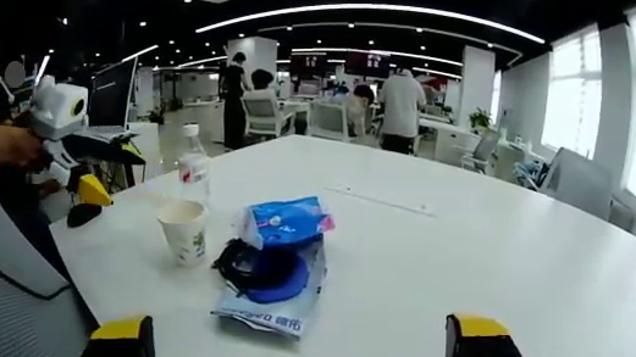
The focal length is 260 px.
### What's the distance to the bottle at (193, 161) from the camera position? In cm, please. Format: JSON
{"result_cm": 47.0}

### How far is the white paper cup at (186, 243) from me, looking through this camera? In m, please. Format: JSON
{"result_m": 0.334}

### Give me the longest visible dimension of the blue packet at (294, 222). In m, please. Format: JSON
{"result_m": 0.134}

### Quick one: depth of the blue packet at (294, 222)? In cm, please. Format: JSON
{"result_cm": 36.7}

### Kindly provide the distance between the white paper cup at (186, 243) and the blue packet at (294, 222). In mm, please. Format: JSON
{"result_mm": 157}

